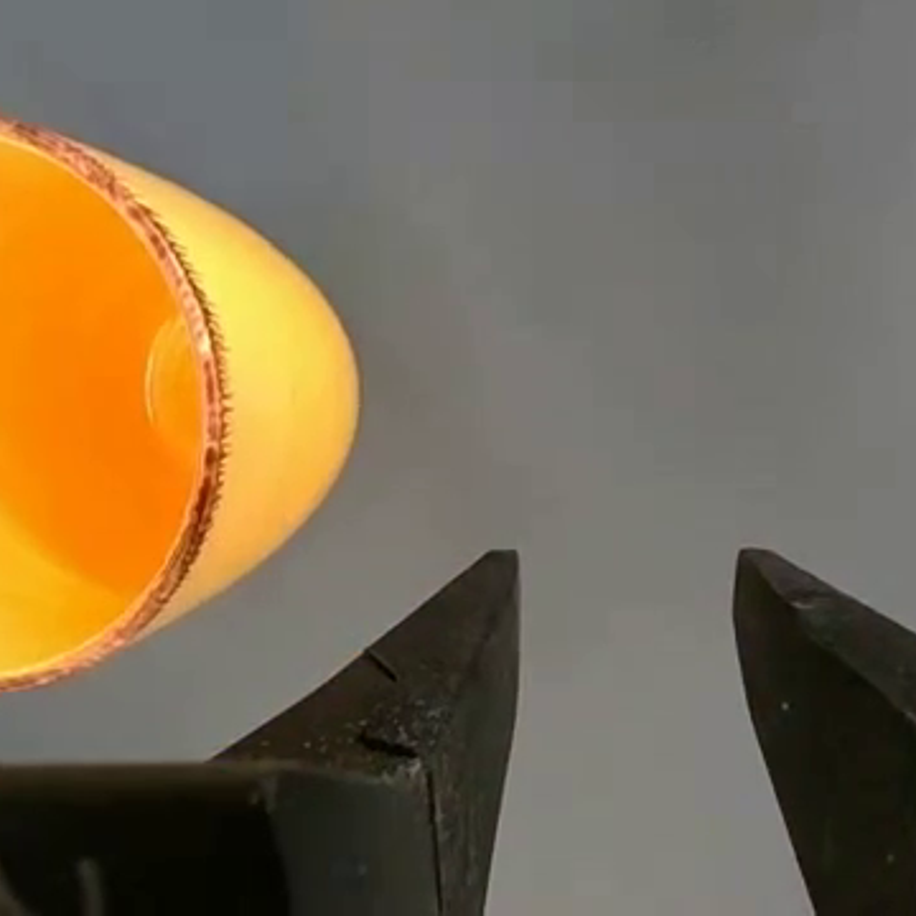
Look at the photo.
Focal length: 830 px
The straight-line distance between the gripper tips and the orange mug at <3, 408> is 146 mm.
